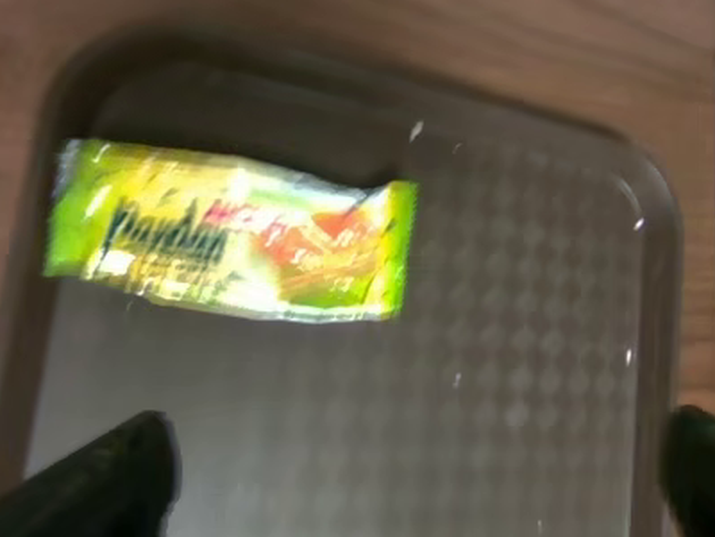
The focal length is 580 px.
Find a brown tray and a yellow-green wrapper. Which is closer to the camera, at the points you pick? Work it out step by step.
Brown tray: pixel (442, 430), depth ≈ 26.4 cm
Yellow-green wrapper: pixel (220, 233), depth ≈ 22.0 cm
Compare the depths: 22.0 < 26.4
Closer: yellow-green wrapper
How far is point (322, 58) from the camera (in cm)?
25.5
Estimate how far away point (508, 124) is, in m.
0.292
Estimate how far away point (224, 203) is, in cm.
22.0
